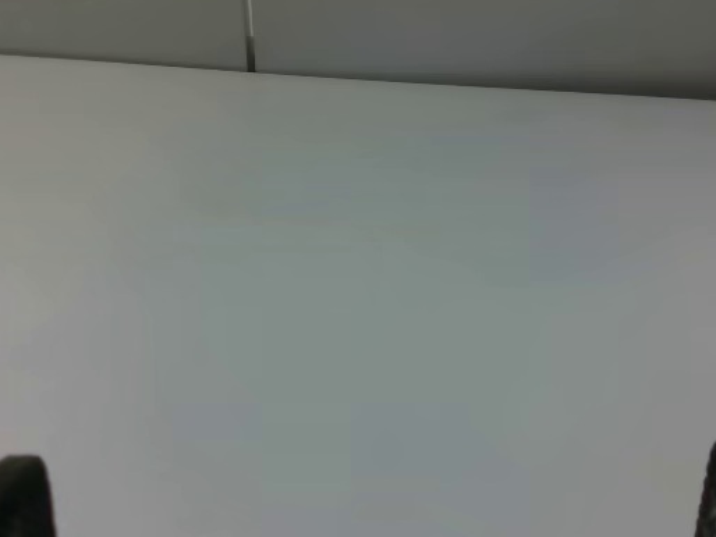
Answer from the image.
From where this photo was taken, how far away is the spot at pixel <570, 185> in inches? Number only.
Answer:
23.2
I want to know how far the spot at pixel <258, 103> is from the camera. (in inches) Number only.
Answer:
25.2
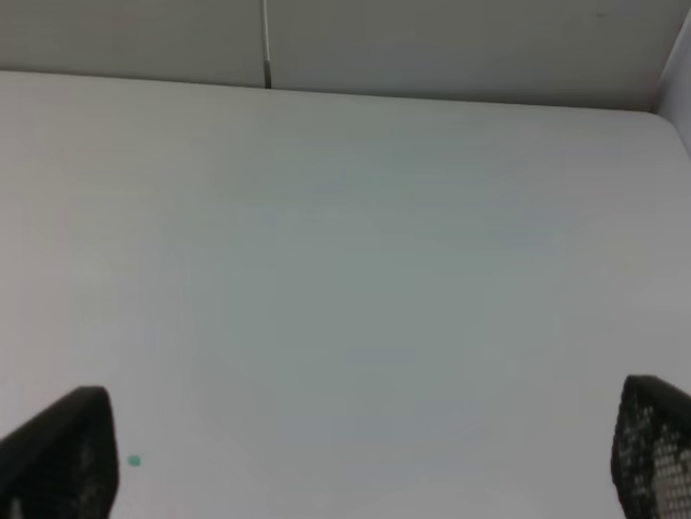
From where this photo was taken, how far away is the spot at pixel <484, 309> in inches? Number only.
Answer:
18.9
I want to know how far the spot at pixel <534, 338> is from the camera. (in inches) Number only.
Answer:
18.3
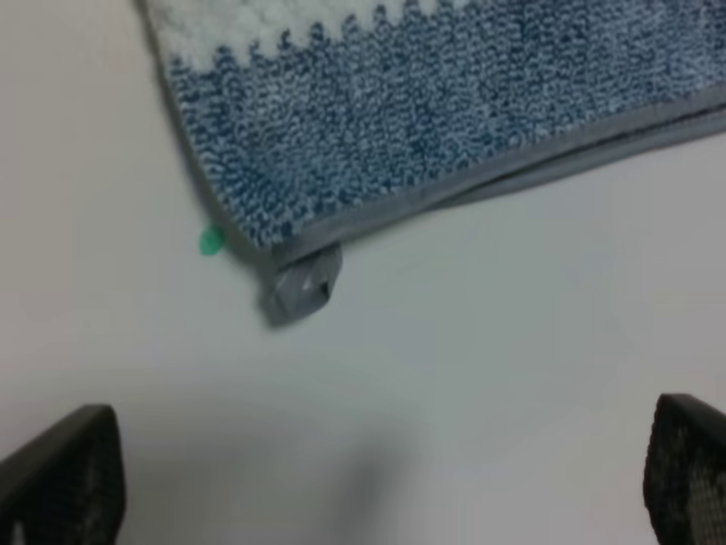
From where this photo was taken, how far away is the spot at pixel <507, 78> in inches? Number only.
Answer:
7.1
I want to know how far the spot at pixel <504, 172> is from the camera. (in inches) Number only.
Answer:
7.3
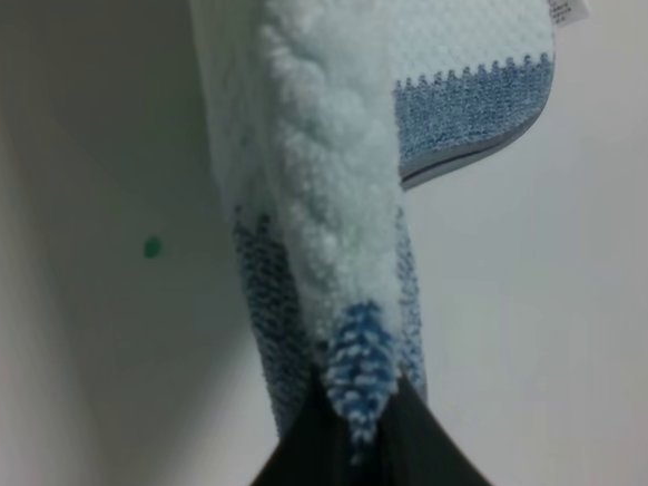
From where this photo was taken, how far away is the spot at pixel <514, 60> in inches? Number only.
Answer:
11.5
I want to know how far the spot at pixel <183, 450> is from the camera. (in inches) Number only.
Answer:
11.2
